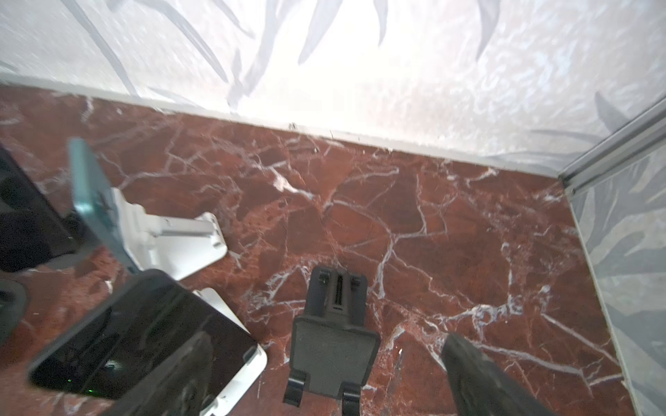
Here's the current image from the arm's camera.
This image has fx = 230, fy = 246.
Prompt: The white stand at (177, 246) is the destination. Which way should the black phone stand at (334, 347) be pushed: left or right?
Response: Left

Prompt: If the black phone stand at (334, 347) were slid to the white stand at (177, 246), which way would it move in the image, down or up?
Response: Up

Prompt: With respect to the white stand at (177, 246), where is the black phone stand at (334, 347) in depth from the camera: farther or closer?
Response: Closer

